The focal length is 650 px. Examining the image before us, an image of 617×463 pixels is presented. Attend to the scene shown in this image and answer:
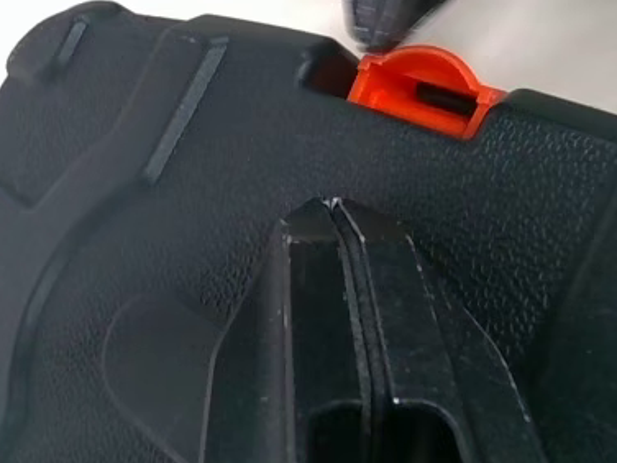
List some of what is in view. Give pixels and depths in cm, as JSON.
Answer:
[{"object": "latch", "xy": [419, 89], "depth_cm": 12.2}]

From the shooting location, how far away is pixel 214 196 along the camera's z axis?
0.125m

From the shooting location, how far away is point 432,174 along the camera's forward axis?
10.6 cm

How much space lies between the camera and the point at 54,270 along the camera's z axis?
14.0cm

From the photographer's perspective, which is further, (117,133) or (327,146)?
(117,133)

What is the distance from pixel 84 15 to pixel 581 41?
126 mm

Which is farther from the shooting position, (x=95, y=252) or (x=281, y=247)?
(x=95, y=252)

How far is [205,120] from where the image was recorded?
0.133m

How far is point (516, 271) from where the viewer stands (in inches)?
3.79

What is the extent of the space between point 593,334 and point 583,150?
0.089ft

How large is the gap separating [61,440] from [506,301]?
89mm

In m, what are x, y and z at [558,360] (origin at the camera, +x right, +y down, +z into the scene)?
(0.034, 0.018, 0.091)

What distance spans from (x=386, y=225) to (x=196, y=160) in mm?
54

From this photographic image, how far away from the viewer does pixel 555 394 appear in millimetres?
90

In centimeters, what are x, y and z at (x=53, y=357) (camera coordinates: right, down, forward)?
(-5.3, 2.6, 13.3)

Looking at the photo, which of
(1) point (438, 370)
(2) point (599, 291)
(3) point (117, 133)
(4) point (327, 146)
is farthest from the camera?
(3) point (117, 133)

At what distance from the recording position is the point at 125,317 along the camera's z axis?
127 millimetres

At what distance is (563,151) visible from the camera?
0.322 feet
